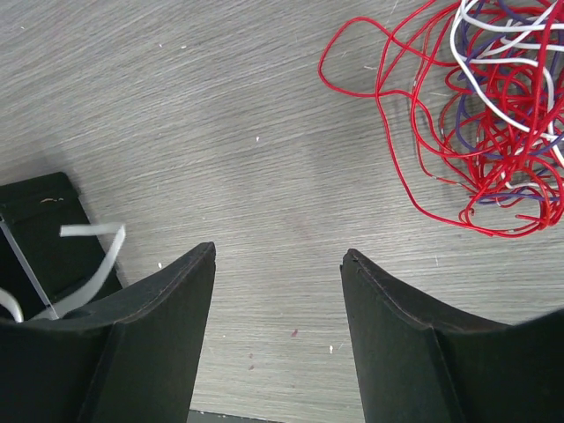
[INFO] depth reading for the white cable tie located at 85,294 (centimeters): 34
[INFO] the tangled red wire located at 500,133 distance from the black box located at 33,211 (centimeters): 37
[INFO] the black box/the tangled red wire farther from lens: black box
